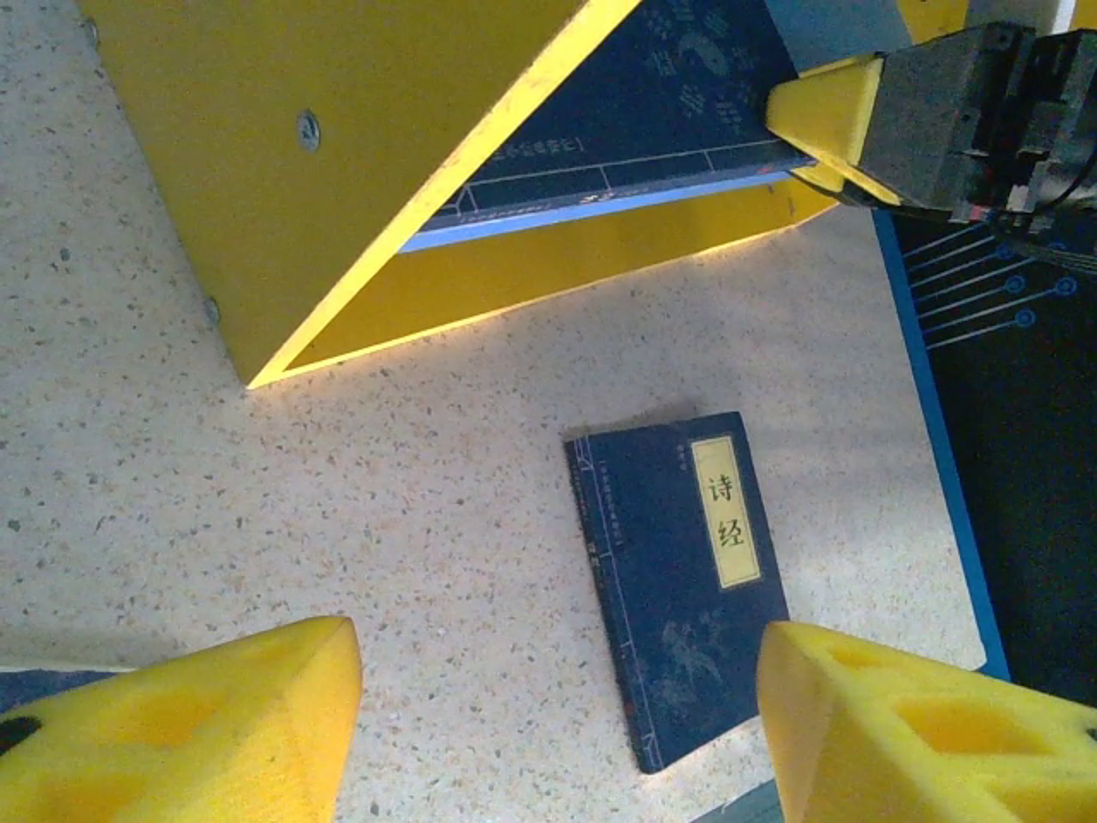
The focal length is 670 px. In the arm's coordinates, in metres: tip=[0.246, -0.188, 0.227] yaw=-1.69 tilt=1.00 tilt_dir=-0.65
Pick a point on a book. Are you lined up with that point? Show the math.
Book: at (676, 530)
Spot straight below the gripper: (212, 646)
Offset right in the picture ≈ 0.242 m
Offset up in the picture ≈ 0.069 m
Picture right, in the arm's axes = (cos(yaw), sin(yaw)) = (cos(-1.69), sin(-1.69)) = (-0.119, -0.993)
Picture up, in the arm's axes = (-sin(yaw), cos(yaw)) = (0.993, -0.119)
Move = offset right · picture right + offset up · picture up = 0.242 · (-0.119, -0.993) + 0.069 · (0.993, -0.119) = (0.040, -0.249) m
New position = tip + move = (0.246, -0.188) + (0.040, -0.249) = (0.286, -0.437) m
Distance to move = √(0.040² + (-0.249)²) = 0.252 m
Lined up (within 0.02 m)? 0.252 ≥ 0.02, so no
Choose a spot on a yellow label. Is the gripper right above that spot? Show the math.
Yellow label: at (713, 455)
Spot straight below the gripper: (212, 646)
Offset right in the picture ≈ 0.269 m
Offset up in the picture ≈ 0.119 m
Picture right, in the arm's axes = (cos(yaw), sin(yaw)) = (cos(-1.69), sin(-1.69)) = (-0.119, -0.993)
Picture up, in the arm's axes = (-sin(yaw), cos(yaw)) = (0.993, -0.119)
Move = offset right · picture right + offset up · picture up = 0.269 · (-0.119, -0.993) + 0.119 · (0.993, -0.119) = (0.086, -0.281) m
New position = tip + move = (0.246, -0.188) + (0.086, -0.281) = (0.332, -0.469) m
Distance to move = √(0.086² + (-0.281)²) = 0.294 m
Lined up (within 0.02 m)? 0.294 ≥ 0.02, so no
